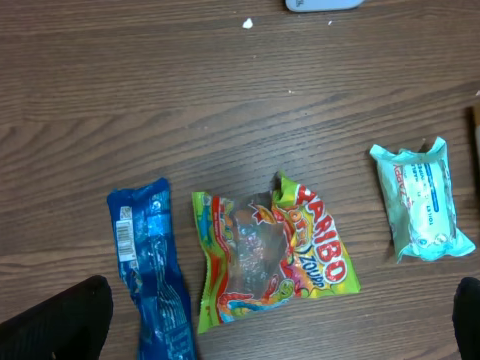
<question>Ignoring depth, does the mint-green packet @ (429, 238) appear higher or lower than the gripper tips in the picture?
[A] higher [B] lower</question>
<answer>A</answer>
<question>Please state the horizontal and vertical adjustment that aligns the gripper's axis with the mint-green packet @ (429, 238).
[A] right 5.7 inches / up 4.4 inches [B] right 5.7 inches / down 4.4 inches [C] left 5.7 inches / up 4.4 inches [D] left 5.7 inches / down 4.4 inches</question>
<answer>B</answer>
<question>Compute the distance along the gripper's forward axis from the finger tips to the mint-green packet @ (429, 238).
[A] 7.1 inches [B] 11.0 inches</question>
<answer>A</answer>
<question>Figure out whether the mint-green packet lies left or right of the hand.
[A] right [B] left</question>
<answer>A</answer>
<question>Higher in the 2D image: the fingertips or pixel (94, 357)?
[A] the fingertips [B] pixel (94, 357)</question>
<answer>A</answer>
